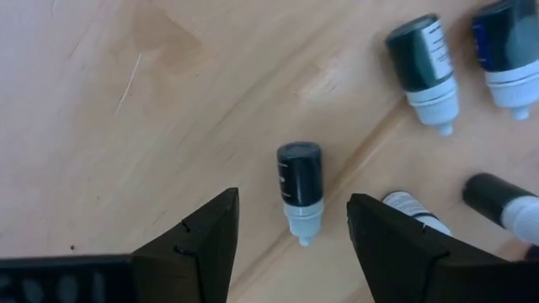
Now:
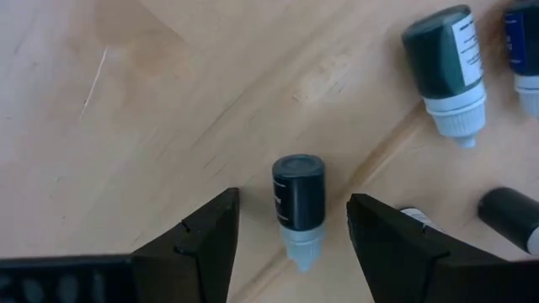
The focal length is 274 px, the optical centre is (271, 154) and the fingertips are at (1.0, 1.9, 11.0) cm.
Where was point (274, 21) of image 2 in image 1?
[277, 29]
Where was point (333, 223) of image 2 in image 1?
[332, 206]
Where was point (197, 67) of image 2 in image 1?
[213, 68]
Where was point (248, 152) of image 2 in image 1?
[255, 140]
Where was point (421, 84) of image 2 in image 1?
[402, 80]
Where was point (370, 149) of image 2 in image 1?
[362, 138]
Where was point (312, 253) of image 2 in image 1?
[313, 227]
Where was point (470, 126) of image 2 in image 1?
[445, 114]
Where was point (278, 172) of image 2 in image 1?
[282, 155]
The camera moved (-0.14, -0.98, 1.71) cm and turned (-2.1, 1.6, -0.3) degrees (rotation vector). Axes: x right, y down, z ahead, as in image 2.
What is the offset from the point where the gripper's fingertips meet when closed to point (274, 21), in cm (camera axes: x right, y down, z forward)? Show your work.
In image 1: (277, 29)
Lens distortion: small
With the camera's turn undone = (277, 29) rotated by (2.1, -1.6, 0.3) degrees = (270, 17)
Parallax in x = 270 - 274 = -4 px, too small to triangulate
Depth by eye ≈ 9.0 cm
Right of the camera = (x - centre x) × depth / focal length = (274 - 271) × 9.0 / 274 = 0.1 cm
Down from the camera = (y - centre y) × depth / focal length = (21 - 154) × 9.0 / 274 = -4.4 cm
From the fingertips = (right, down, depth) - fingertips = (0.1, -4.4, 9.0) - (1.0, 1.9, 11.0) = (-0.9, -6.3, -2.0) cm
If I closed now, would that point be between the fingertips? no
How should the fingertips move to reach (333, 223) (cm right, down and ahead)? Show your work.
In image 1: (332, 206)
Lens distortion: small
With the camera's turn undone = (332, 206) rotated by (2.1, -1.6, 0.3) degrees = (323, 196)
Parallax in y = 196 - 223 = -27 px
Pixels from centre = 196 - 154 = 42 px
Depth = (focal length × move down - pixels from centre × move ahead) / parallax = (274 × (-0.98) - 42 × 1.71) / (-27) = (-268.52 - 71.82) / (-27) = -340.34 / (-27) = 12.6 cm
Right of the camera = (x - centre x) × depth / focal length = (333 - 271) × 12.6 / 274 = 2.9 cm
Down from the camera = (y - centre y) × depth / focal length = (223 - 154) × 12.6 / 274 = 3.2 cm
From the fingertips = (right, down, depth) - fingertips = (2.9, 3.2, 12.6) - (1.0, 1.9, 11.0) = (1.9, 1.3, 1.6) cm
If I closed now, would that point be between the fingertips? no
